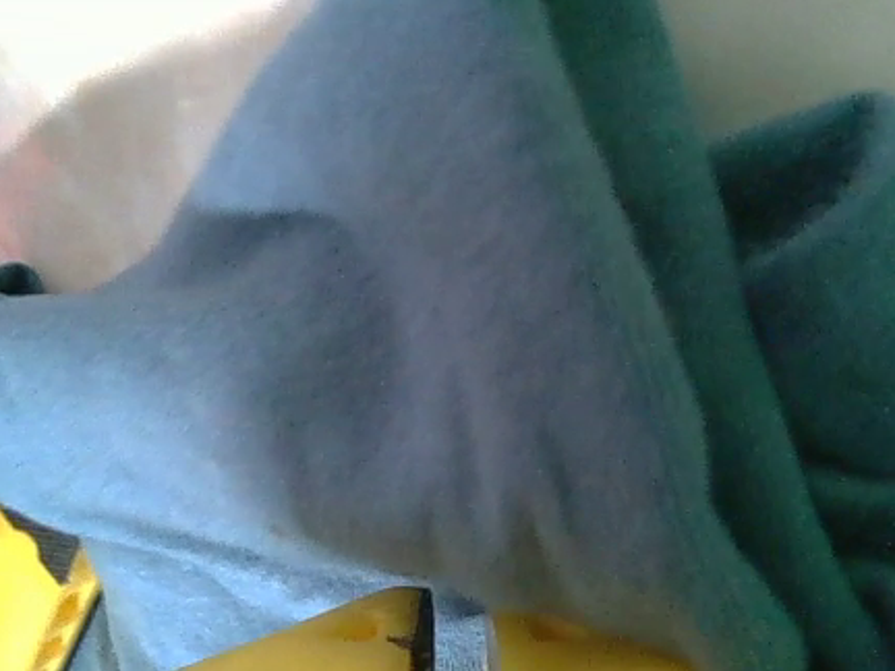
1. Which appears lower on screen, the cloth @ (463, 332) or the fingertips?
the fingertips
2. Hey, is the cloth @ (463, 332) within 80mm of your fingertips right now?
yes
